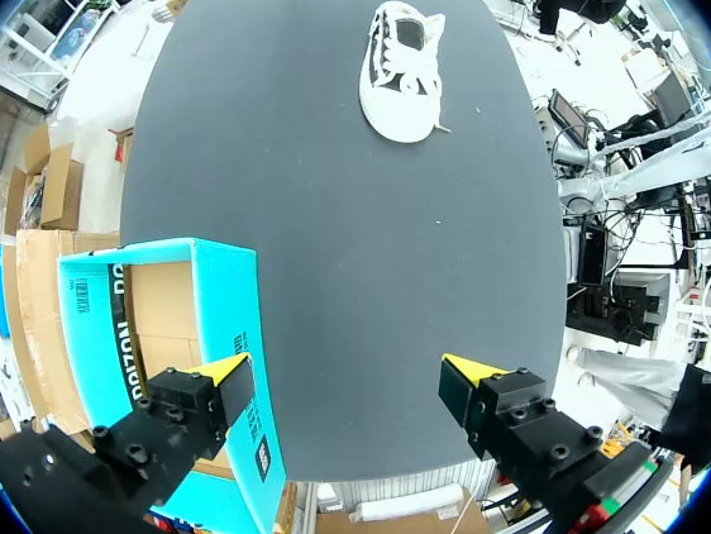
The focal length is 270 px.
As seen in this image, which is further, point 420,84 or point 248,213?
point 248,213

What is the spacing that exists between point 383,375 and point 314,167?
0.894ft

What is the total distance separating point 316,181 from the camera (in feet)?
1.015

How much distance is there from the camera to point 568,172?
0.955 meters

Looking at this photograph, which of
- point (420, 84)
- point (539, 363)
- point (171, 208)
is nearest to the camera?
point (420, 84)

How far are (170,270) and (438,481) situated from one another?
1.487 m

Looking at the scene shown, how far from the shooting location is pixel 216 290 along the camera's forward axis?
19.3 centimetres

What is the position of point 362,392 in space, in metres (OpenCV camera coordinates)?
(0.010, 0.162, 0.317)

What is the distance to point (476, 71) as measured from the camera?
31.9 centimetres

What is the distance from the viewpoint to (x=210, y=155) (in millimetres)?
302

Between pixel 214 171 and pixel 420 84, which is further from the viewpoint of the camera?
pixel 214 171

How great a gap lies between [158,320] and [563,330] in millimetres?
621

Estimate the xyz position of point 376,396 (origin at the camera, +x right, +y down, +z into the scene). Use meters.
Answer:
(0.028, 0.169, 0.318)

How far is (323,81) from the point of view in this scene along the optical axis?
1.006 feet

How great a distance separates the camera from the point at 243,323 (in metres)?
0.247

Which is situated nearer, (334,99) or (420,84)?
(420,84)

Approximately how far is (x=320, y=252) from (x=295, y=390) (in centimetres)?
18.0

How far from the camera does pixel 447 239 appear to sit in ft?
1.047

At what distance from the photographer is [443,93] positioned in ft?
1.037

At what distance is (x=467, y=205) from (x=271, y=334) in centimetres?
29.7

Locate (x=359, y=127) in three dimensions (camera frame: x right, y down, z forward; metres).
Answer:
(0.007, -0.179, 0.311)

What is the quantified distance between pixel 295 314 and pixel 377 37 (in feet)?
1.239

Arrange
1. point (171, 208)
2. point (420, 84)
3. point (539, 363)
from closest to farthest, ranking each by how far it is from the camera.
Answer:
point (420, 84) < point (171, 208) < point (539, 363)
